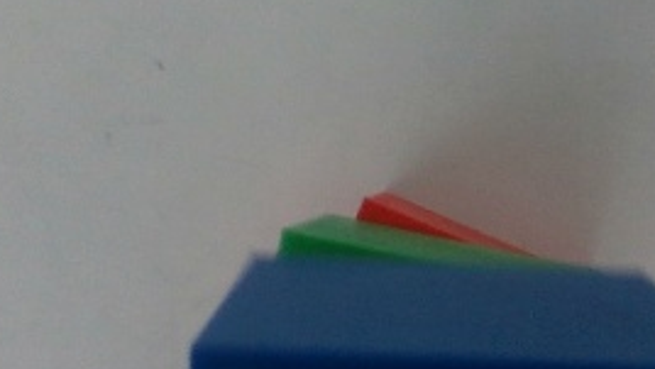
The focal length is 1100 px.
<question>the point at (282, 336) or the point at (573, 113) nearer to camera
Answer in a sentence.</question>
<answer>The closer one is the point at (282, 336).</answer>
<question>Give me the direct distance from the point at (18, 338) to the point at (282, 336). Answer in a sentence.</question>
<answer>That's roughly 16.8 cm.</answer>
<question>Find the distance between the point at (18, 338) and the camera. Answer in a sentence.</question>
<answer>That's 25.7 cm.</answer>
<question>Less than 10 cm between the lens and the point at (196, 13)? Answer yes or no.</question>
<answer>No.</answer>
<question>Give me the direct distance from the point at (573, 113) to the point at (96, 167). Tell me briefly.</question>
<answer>10.7 cm</answer>
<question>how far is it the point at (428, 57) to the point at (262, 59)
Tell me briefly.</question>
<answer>Somewhere around 3.7 cm.</answer>
